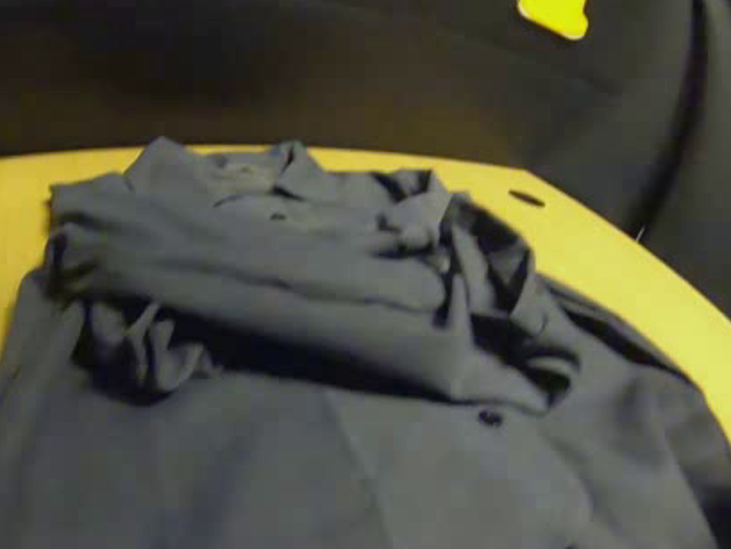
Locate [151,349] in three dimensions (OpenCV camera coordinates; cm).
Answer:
(-10.5, 4.1, 26.3)

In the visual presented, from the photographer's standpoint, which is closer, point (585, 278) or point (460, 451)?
point (460, 451)

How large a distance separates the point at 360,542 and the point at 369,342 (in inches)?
4.49

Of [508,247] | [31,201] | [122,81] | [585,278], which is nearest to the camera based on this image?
[508,247]

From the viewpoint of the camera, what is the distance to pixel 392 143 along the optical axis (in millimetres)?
795

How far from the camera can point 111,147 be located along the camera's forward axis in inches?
24.42

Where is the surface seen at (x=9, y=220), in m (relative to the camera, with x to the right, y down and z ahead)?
(-0.294, -0.067, 0.425)

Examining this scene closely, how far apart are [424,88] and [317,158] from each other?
0.624 ft

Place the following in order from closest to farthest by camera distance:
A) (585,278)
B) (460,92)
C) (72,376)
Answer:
(72,376) < (585,278) < (460,92)

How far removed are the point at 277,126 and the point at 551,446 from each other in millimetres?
546

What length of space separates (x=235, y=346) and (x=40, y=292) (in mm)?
135

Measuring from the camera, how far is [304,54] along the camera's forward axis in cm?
63.2

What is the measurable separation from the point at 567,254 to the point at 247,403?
53.5 cm

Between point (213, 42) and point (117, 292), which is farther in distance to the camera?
point (213, 42)

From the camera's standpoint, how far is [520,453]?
27.9 cm

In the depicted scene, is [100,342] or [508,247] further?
[508,247]

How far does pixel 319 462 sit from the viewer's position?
0.799 feet

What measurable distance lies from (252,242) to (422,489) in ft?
0.579

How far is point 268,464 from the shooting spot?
23.6 cm

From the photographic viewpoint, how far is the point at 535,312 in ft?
1.069

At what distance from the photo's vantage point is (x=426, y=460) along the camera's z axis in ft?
0.854

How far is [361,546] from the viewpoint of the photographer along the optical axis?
20.9 centimetres

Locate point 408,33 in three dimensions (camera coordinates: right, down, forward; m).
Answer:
(0.088, -0.337, 0.662)
